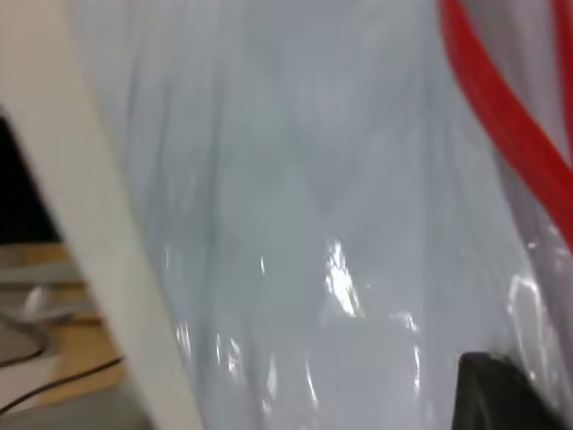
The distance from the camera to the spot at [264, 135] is 24 cm.
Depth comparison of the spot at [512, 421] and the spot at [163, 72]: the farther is the spot at [163, 72].
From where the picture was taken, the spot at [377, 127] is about 18 cm away.
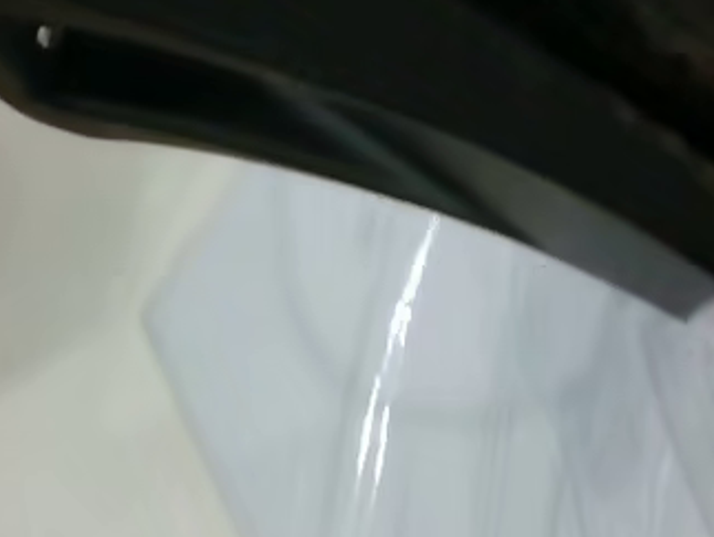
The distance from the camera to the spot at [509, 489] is 30 cm.
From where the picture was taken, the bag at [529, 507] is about 30 cm away.
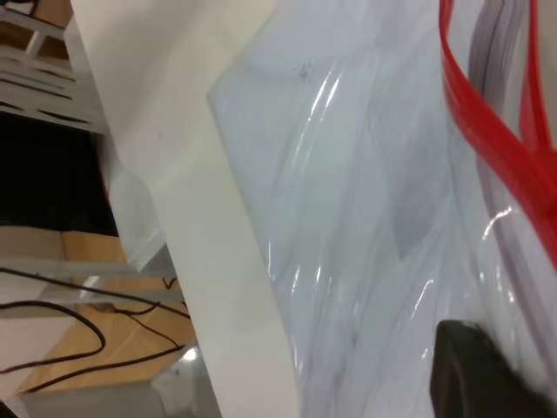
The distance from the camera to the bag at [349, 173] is 30 cm.
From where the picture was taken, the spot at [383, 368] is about 27 cm away.
